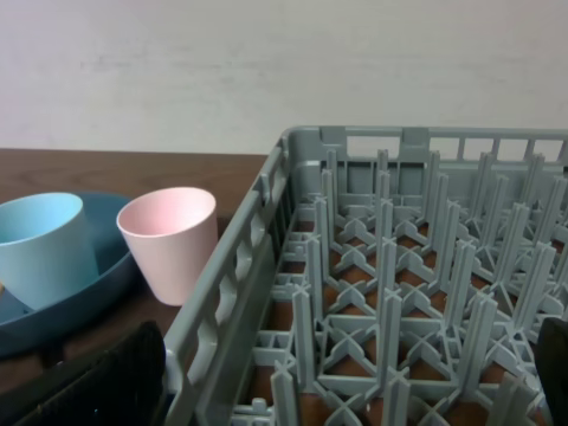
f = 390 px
The distance from the fingertips to the dark-blue plate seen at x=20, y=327 is 28.0 centimeters.
From the fingertips, the distance to the small light-blue cup comes to 28.7 centimeters.
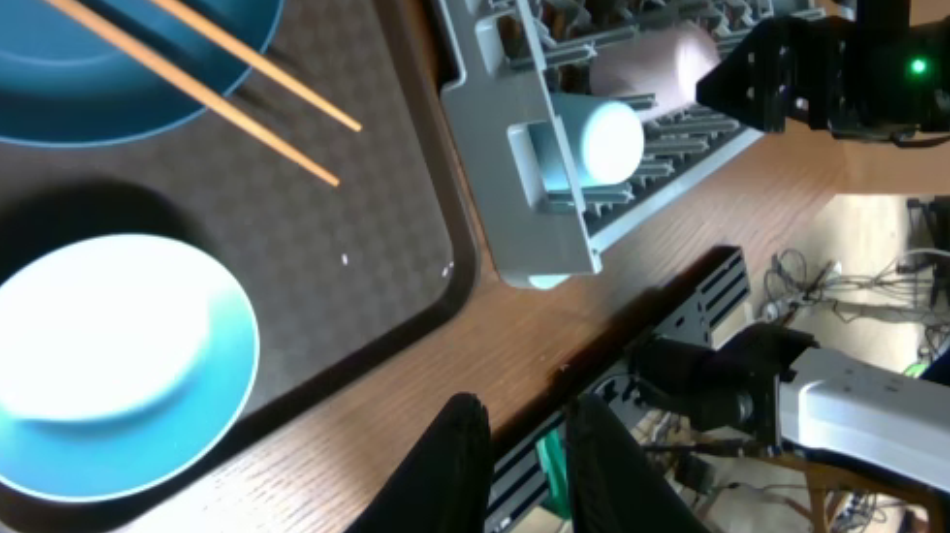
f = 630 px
The distance from the fingertips to the dark-blue plate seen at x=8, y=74 is 32.0 centimeters.
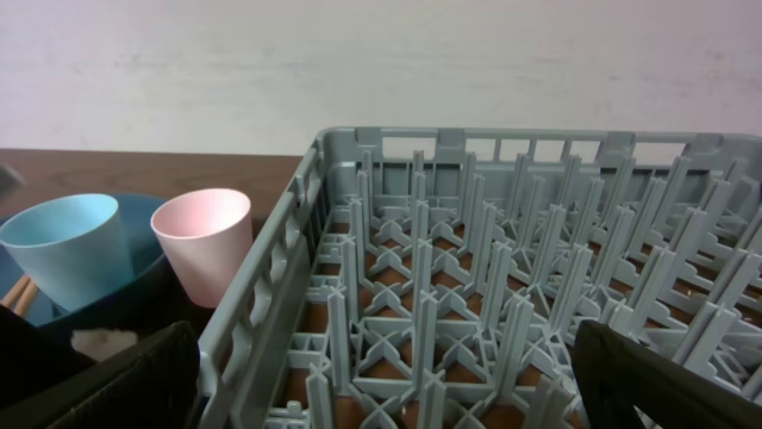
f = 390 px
The distance from the fingertips to the small light-blue cup is 34.2 centimeters.
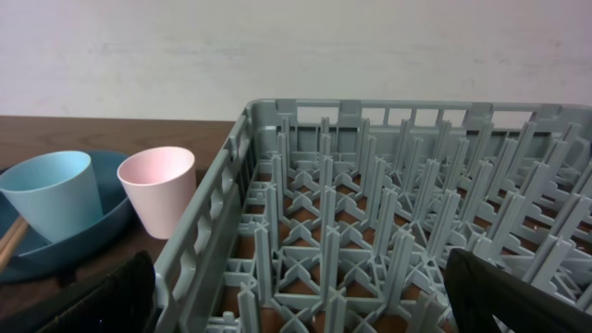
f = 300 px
The distance from the fingertips to the dark-blue plate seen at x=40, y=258 is 28.2 centimeters.
